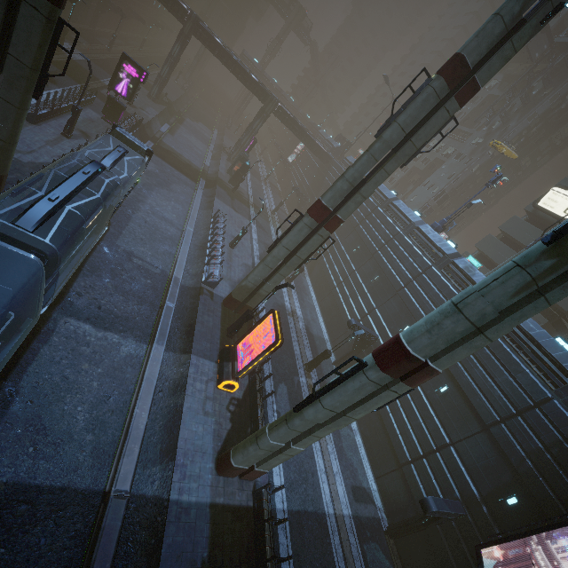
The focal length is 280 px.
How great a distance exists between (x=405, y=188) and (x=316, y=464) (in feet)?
173

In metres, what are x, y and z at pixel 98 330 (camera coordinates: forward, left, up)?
(14.40, 9.43, -2.36)

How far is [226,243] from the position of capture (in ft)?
91.0

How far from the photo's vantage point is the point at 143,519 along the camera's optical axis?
10.5 metres

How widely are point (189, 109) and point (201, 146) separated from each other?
58.2ft

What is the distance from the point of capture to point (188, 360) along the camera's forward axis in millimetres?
15781

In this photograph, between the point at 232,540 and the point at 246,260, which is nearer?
the point at 232,540

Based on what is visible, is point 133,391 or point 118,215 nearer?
point 133,391

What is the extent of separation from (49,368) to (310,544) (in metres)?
14.2

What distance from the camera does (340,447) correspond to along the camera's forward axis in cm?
1945

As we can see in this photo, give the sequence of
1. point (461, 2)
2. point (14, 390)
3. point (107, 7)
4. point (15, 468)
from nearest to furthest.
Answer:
point (15, 468) < point (14, 390) < point (107, 7) < point (461, 2)

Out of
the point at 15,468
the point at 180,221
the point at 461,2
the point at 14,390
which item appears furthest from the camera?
the point at 461,2

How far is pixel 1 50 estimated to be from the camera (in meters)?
10.9

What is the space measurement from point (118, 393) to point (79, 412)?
1666mm

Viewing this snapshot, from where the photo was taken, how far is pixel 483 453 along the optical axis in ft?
52.6

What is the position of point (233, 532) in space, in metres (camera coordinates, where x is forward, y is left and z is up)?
(11.56, 2.04, -10.14)

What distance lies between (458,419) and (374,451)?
645 cm

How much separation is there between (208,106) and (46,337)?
76.4 meters

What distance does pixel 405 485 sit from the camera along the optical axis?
717 inches

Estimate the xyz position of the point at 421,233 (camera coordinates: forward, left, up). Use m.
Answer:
(27.19, -13.13, 4.80)

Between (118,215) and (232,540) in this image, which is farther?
(118,215)

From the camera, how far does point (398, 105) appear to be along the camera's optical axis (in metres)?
72.4

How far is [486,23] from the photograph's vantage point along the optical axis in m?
12.6
